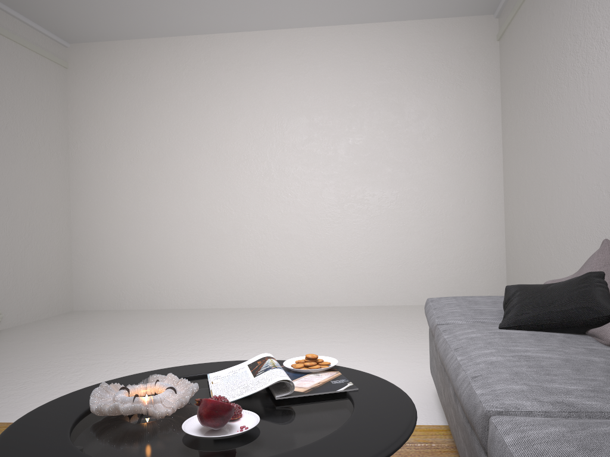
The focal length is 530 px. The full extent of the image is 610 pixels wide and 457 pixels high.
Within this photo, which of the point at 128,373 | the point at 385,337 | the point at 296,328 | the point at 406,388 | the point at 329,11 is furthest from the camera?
the point at 329,11

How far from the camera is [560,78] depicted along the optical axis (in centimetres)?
395

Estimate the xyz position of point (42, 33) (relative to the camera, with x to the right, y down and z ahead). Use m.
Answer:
(-3.16, -2.19, 5.88)

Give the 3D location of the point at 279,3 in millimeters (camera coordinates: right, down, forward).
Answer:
(-477, -2313, 5413)

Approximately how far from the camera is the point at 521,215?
203 inches

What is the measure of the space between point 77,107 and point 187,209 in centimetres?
184

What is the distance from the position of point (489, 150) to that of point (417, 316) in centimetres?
207

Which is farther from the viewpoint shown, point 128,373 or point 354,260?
point 354,260

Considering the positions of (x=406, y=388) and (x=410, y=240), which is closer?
(x=406, y=388)

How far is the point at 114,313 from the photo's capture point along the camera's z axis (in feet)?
19.6

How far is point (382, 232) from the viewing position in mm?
5981

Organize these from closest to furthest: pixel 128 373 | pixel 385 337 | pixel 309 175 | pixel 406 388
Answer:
1. pixel 406 388
2. pixel 128 373
3. pixel 385 337
4. pixel 309 175

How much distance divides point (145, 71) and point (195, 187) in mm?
1518

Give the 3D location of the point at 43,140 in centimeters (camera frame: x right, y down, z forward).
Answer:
(-314, -98, 586)

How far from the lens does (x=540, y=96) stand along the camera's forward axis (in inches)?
176

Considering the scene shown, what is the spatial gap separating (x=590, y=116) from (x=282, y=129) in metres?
3.49

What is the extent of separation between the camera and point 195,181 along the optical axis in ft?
20.3

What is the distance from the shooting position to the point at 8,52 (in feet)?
17.6

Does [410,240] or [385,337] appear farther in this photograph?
[410,240]

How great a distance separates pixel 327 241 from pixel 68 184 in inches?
126

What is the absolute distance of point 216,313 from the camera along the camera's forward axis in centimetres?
575

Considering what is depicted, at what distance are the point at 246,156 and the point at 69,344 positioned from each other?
281cm

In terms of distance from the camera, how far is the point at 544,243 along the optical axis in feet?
14.7
